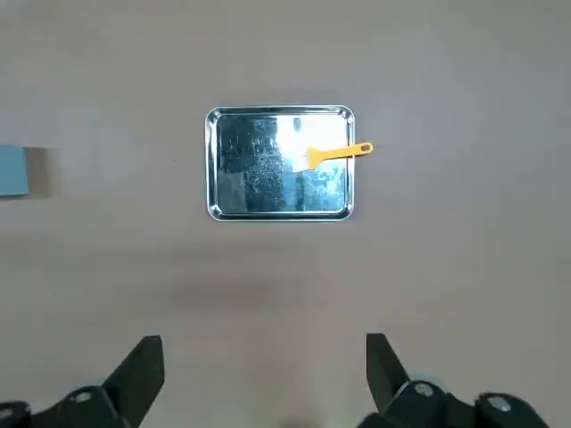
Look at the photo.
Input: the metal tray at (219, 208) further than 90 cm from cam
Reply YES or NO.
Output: NO
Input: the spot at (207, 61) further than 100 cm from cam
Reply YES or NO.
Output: NO
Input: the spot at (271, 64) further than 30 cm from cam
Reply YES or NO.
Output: YES
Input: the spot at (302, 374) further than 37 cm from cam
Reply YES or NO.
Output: YES
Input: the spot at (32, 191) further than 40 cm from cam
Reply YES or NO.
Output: YES
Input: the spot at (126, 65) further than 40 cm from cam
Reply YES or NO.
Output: YES
